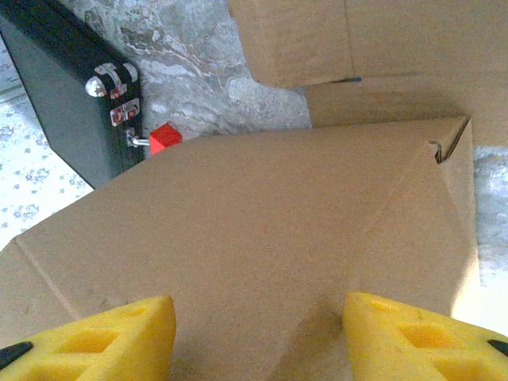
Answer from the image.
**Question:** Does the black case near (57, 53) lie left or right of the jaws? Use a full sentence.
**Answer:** Compared with the jaws, the black case near (57, 53) is off to the left.

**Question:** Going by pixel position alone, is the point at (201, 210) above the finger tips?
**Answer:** Yes.

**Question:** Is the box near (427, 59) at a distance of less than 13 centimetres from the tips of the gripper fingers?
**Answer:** No

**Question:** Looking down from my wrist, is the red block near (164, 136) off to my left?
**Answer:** Yes

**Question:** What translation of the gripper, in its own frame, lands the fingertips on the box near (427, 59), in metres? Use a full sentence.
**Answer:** The TCP reaches the box near (427, 59) after a tool-frame translation of 0.096 metres right, 0.065 metres up and 0.118 metres forward.

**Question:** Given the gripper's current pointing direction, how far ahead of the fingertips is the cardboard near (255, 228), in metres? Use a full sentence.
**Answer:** Depth-wise, along the approach, the cardboard near (255, 228) lies in front of the fingers by 0.047 metres.

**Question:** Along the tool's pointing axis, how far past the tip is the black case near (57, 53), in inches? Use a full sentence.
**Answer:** Only counting the approach direction, the black case near (57, 53) is forward of the fingertip plane by 12.1 inches.

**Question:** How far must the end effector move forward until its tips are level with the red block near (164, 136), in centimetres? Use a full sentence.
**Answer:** Projected onto the approach axis, the distance from the fingertips to the red block near (164, 136) comes to 31.4 centimetres.

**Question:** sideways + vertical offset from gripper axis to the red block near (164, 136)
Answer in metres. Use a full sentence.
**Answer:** The in-plane displacement from the gripper axis to the red block near (164, 136) amounts to 0.114 metres left and 0.033 metres down.

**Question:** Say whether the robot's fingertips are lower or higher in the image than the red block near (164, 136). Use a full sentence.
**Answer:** The robot's fingertips are lower in the image.

